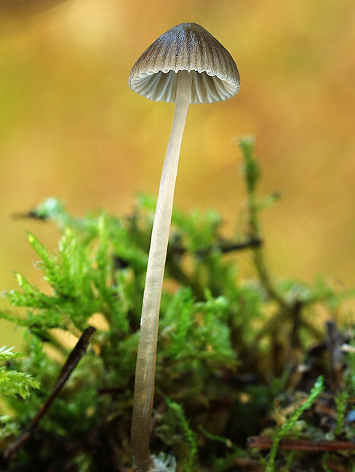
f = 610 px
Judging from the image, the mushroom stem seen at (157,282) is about six centimetres long.
